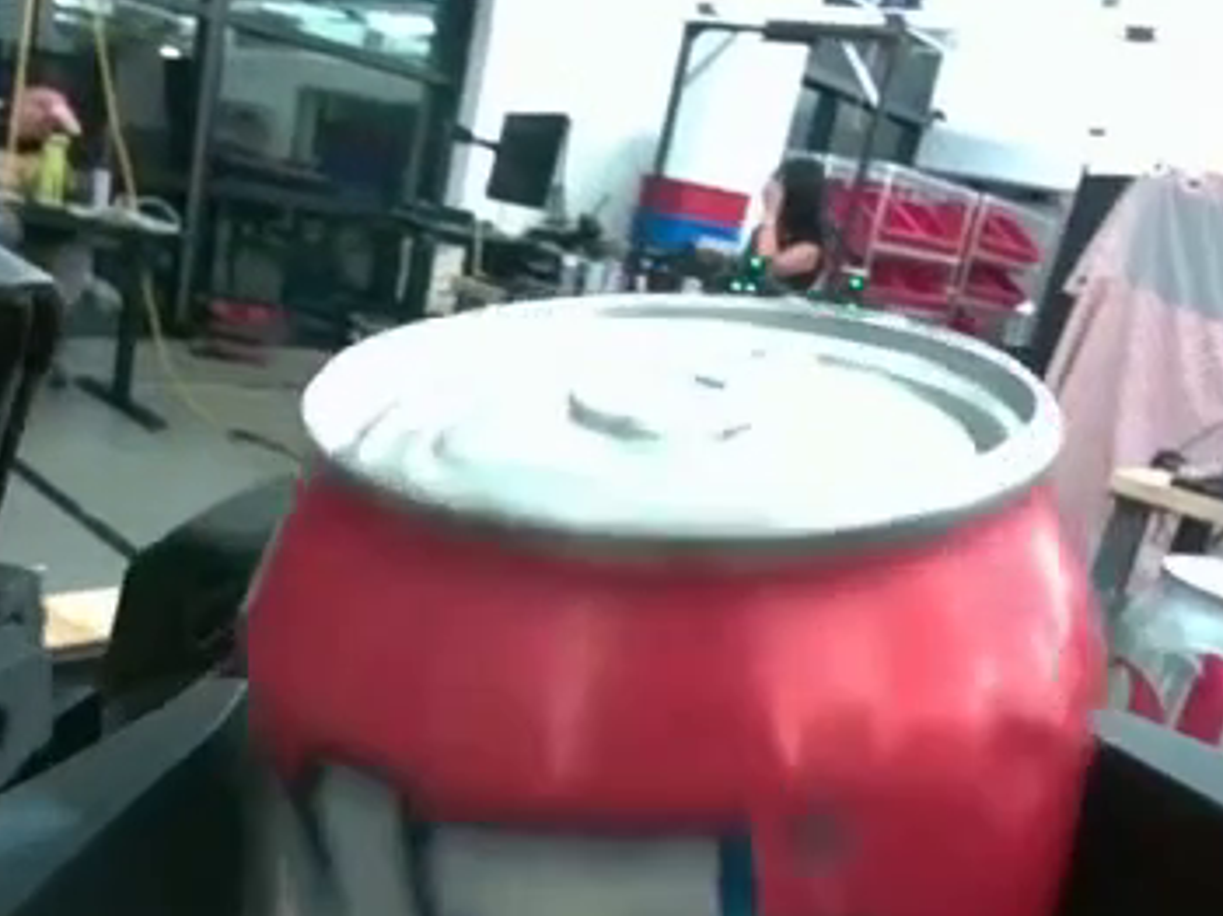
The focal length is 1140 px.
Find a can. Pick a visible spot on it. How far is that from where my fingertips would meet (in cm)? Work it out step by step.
Where the fingertips would meet: at (659, 737), depth: about 10.9 cm
Can: at (658, 732), depth: about 6.5 cm
Forward = object depth - fingertip depth = 6.5 - 10.9 = -4.4 cm
Right of the fingertips: about -0.4 cm
Down from the fingertips: about -0.8 cm
Distance = sqrt(forward^2 + right^2 + down^2) = sqrt((-4.4)^2 + (-0.4)^2 + (-0.8)^2) = 4.5 cm
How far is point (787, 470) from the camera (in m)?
0.072
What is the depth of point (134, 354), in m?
4.904
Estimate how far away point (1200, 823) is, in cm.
7.8
